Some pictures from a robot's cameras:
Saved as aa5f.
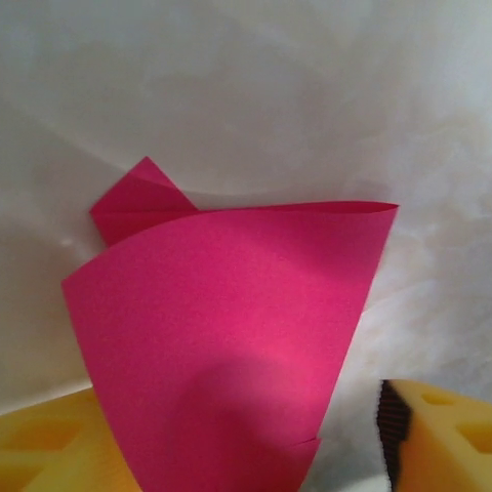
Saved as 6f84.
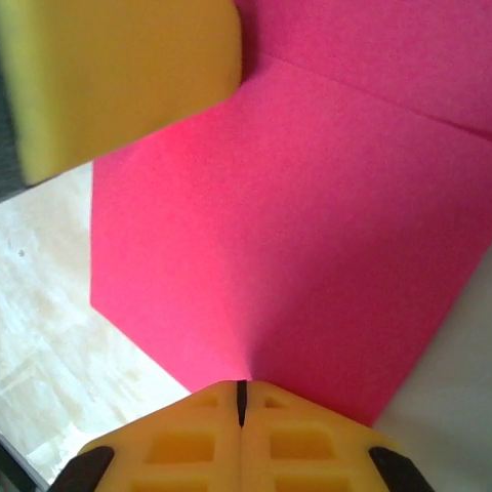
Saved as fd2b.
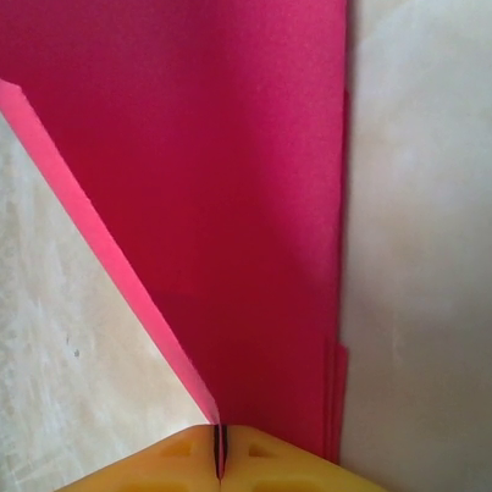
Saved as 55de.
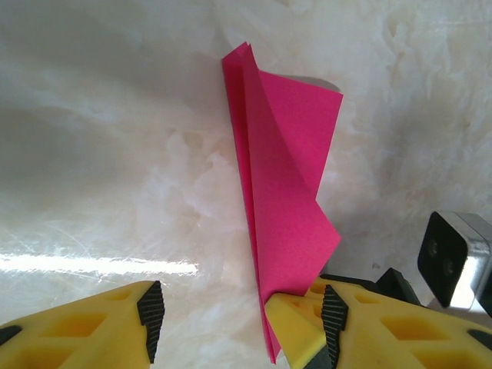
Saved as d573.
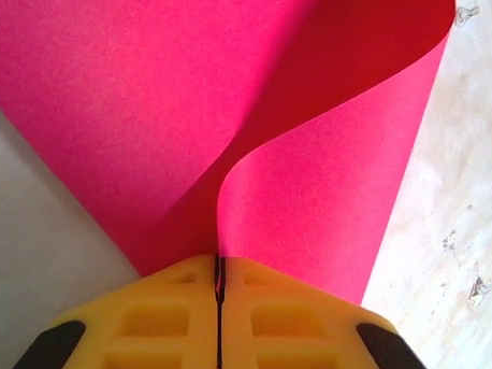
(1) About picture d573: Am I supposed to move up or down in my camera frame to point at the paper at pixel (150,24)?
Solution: Shift up.
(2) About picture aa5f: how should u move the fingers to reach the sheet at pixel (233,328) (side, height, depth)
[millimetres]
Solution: Go 9 mm to the left, 15 mm up and 6 mm forward.
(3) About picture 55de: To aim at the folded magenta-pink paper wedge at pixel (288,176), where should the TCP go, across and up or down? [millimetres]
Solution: Just 21 mm to the right and 15 mm up.
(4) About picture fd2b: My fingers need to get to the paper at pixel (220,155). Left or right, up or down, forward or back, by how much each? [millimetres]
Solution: To get to the paper at pixel (220,155): 1 mm to the left, 54 mm up and 13 mm forward.
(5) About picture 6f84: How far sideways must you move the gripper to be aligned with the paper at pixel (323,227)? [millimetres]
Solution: That's 14 mm to the right.
